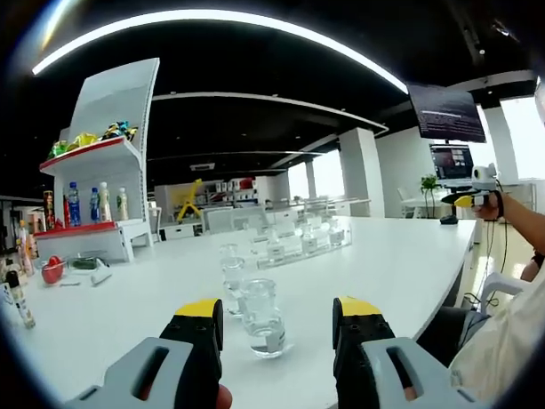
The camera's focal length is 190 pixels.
Please report the distance between the lens and the bench near [405, 260]. Report lengths in meters. -> 0.36 m
Find the distance between the surface at [350, 141] and the camera. Report lengths in meters. -> 4.41 m
Work out how far the bottles near [263, 323] is from the camera's viewpoint. Report lengths in meters. -> 0.17 m
Taking the surface at [242, 96] as the reference, how far behind it is the surface at [381, 137] in depth (meters)? -> 2.12 m
